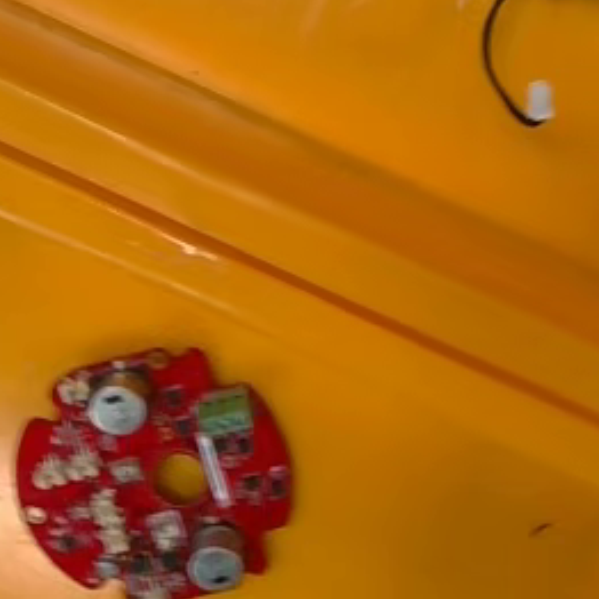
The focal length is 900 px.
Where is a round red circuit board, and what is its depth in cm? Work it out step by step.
Location: (94, 490)
Edges: (24, 511), (284, 447)
Apparent span = √((284 - 24)² + (511 - 447)²) = 268 px
True span ≈ 9.0 cm
Depth = focal length × true span / apparent span = 900 × 9.0 / 268 = 30.2 cm
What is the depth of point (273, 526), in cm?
30.8
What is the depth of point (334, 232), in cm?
21.3
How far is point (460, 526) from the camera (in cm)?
30.6
